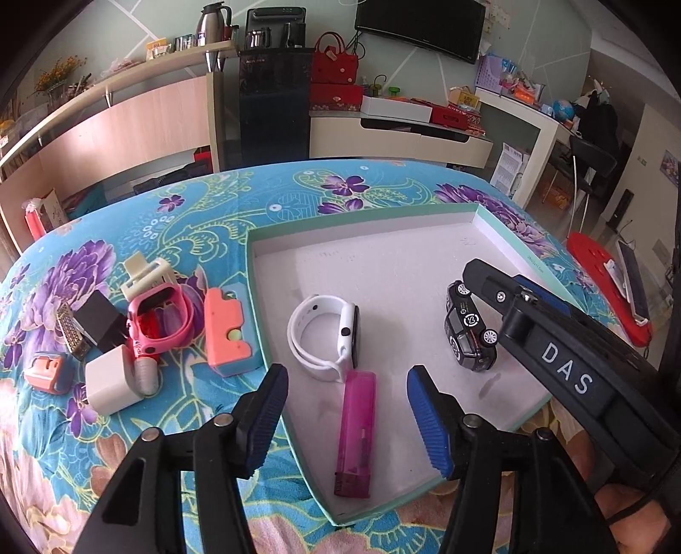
depth from camera for the spot at pixel (295, 168)
I need it in meters. Answer in a sentence.
From where the picture was taken, the spot at pixel (295, 168) is about 0.358 metres away.

What's the range from the camera to the spot at pixel (169, 376) (meters)? Answer in a sentence.
Measured from the camera, the spot at pixel (169, 376) is 0.154 metres away.

So how far away from us is the spot at pixel (315, 136) in this picture (meters)? Answer in a sentence.
The spot at pixel (315, 136) lies at roughly 1.098 metres from the camera.

I need to know: is the spot at pixel (409, 361) over 0.14 metres from the camera?
Yes.

How far is the spot at pixel (128, 233) from me, looking through this camera (meters)? Answer in a sentence.
From the viewpoint of this photo, the spot at pixel (128, 233) is 0.243 metres away.

